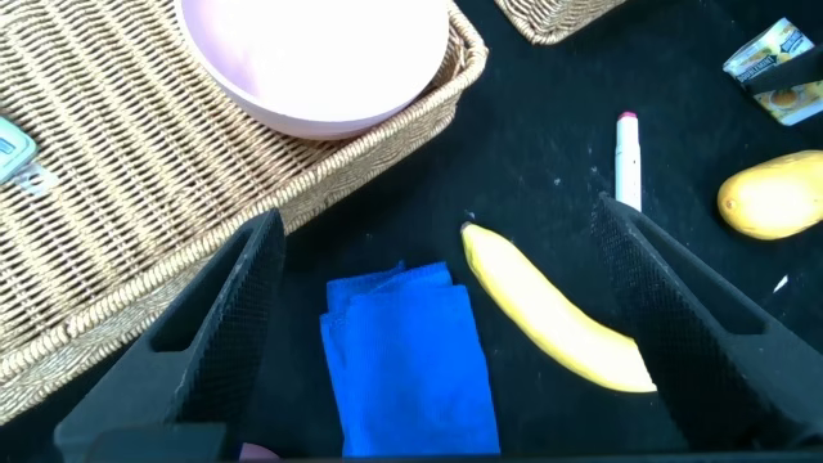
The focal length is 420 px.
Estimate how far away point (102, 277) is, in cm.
24.1
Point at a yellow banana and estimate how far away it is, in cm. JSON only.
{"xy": [587, 346], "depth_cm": 26.3}
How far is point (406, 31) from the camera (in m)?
0.267
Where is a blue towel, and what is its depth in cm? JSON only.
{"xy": [404, 354], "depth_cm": 23.2}
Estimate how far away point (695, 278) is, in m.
0.086
